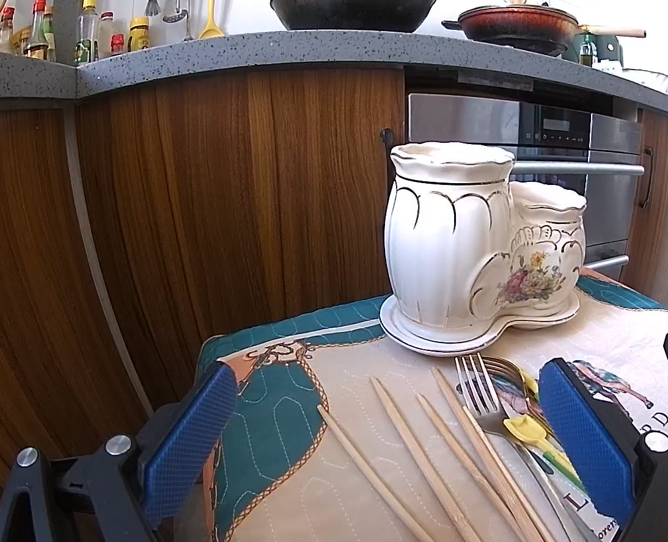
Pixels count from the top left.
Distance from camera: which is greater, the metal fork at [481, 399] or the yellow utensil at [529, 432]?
the metal fork
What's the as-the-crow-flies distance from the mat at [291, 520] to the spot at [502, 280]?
about 0.200 metres
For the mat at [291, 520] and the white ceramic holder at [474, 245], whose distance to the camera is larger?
the white ceramic holder
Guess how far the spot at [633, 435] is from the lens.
about 0.059 metres
